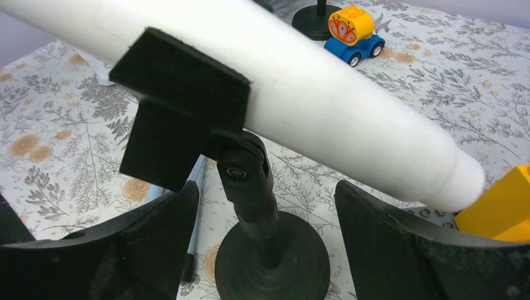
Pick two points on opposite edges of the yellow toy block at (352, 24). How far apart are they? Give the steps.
True size ≈ 6.0 cm
Edge pixels: (332, 34), (370, 16)
Size in the image = √((370 − 332)² + (34 − 16)²) = 42 px
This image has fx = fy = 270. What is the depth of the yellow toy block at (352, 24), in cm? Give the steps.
Depth = focal length × true size / size in the image = 270 × 6.0 / 42 = 38.6 cm
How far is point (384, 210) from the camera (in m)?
0.096
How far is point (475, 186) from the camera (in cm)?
10.1
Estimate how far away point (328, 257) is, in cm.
25.5
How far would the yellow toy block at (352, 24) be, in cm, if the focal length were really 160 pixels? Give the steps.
Depth = focal length × true size / size in the image = 160 × 6.0 / 42 = 22.9 cm
